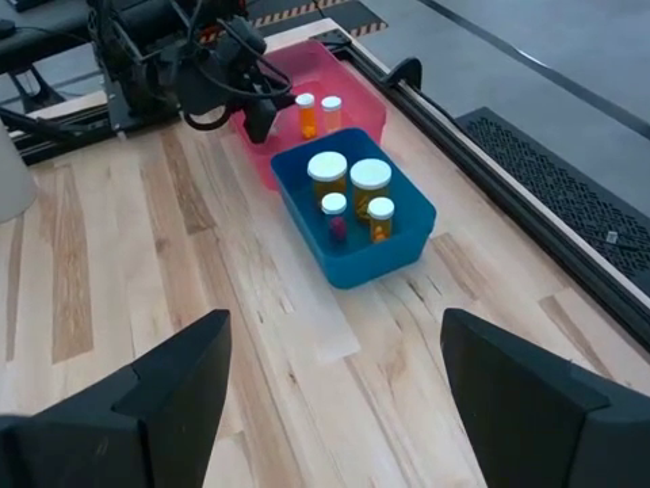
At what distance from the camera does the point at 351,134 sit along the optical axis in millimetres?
588

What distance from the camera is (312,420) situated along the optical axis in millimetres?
395

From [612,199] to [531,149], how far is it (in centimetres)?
19.8

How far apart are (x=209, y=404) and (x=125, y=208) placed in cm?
58.8

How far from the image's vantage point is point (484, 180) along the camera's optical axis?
1.853 feet

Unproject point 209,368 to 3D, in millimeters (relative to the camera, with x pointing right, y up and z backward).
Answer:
(-24, -25, -87)

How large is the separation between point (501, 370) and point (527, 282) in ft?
1.427

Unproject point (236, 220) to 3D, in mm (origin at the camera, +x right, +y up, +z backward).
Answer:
(-118, 31, -571)

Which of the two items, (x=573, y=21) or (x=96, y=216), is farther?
(x=573, y=21)

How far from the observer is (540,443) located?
6.8 centimetres

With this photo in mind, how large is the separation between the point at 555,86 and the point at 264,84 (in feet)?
6.698

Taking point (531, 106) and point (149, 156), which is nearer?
point (149, 156)

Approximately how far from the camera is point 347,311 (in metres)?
0.468

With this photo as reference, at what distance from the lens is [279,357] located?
1.435 feet

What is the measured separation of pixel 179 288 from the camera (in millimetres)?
502

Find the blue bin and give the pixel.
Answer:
(370,243)

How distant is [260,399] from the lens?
0.411 metres

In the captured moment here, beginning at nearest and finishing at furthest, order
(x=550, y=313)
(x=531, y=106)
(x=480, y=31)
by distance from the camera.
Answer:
(x=550, y=313) → (x=531, y=106) → (x=480, y=31)
